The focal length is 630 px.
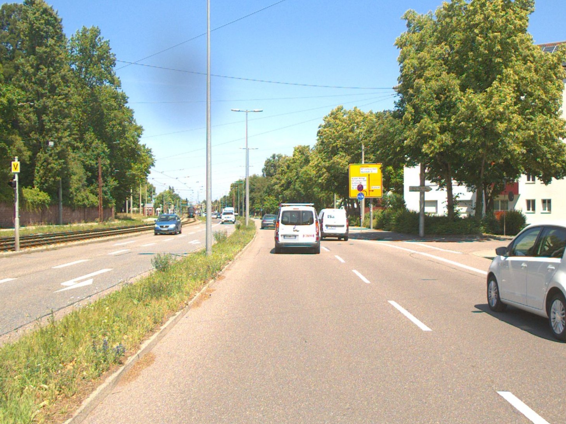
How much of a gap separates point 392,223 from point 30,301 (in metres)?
42.0

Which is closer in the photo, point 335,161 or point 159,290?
point 159,290

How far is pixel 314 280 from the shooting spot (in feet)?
47.1

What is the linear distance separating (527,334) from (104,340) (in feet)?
17.5

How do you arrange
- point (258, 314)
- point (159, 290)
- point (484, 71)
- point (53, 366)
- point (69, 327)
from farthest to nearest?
point (484, 71)
point (159, 290)
point (258, 314)
point (69, 327)
point (53, 366)

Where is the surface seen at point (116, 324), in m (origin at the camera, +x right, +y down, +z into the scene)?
(-1.79, 1.16, 6.82)

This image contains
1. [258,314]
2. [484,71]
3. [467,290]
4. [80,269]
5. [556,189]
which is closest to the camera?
[258,314]

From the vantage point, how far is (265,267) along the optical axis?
17.5 meters

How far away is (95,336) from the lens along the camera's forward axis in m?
6.92

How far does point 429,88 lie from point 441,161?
5.23 m

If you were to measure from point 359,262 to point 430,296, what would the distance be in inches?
302

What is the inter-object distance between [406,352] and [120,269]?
11.5 metres

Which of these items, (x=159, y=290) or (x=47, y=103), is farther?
(x=47, y=103)

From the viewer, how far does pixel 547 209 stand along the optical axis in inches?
2302

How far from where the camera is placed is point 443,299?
11712 mm

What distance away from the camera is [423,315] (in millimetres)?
9688

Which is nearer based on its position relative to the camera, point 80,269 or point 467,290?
point 467,290

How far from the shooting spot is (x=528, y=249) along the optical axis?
9.22 m

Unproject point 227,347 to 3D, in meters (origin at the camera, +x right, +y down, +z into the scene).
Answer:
(-0.63, 1.47, 7.17)

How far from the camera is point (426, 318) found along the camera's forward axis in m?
9.28

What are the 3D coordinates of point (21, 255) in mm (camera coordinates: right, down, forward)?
(-9866, 1574, 24012)

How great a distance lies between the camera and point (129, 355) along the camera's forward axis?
607 centimetres

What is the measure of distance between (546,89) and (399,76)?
8811mm
